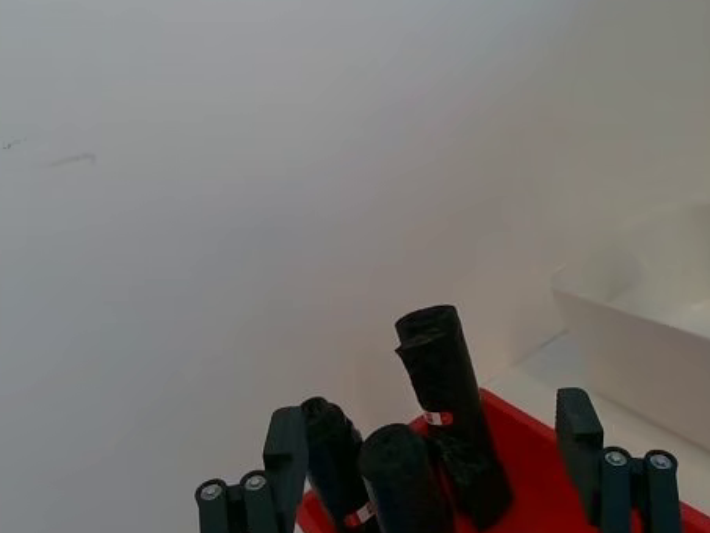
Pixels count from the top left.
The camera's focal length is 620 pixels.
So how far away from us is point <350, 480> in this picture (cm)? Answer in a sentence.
Point <350, 480> is at a depth of 40.0 cm.

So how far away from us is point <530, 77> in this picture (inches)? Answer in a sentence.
Measured from the camera, point <530, 77> is 24.1 in away.

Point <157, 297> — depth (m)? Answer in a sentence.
Looking through the camera, point <157, 297> is about 0.519 m away.

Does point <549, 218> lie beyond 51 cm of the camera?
yes

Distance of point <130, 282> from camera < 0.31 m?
no

